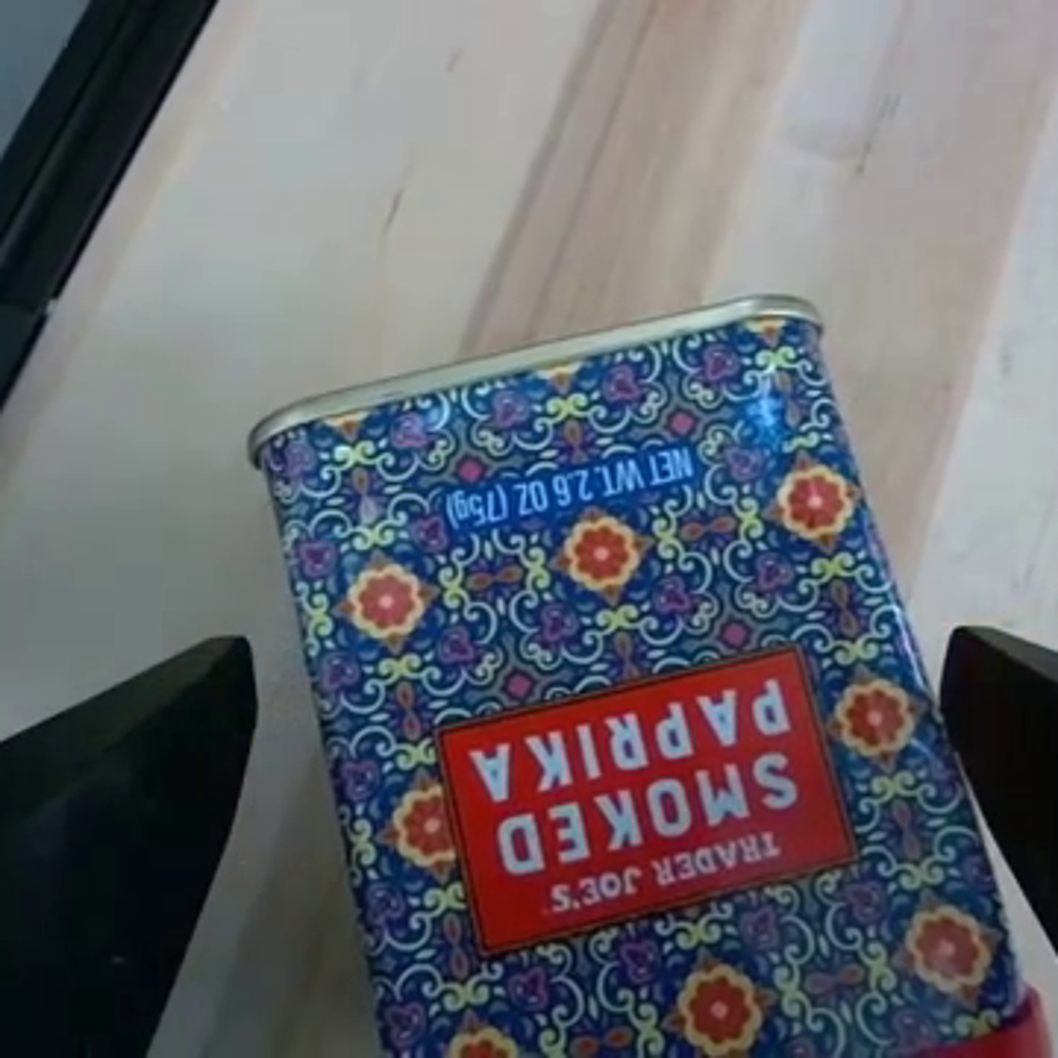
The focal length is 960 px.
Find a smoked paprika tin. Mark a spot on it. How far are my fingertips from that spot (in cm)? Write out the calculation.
Where the fingertips would meet: at (627, 689), depth ≈ 10.9 cm
Smoked paprika tin: at (659, 818), depth ≈ 9.3 cm
Forward = object depth - fingertip depth = 9.3 - 10.9 = -1.6 cm
Right of the fingertips ≈ 0.2 cm
Down from the fingertips ≈ 1.0 cm
Straight-line distance = √(forward² + right² + down²) = √((-1.6)² + 0.2² + 1.0²) = 1.9 cm
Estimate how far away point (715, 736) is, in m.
0.095
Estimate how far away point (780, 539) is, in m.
0.098
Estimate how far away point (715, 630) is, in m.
0.097
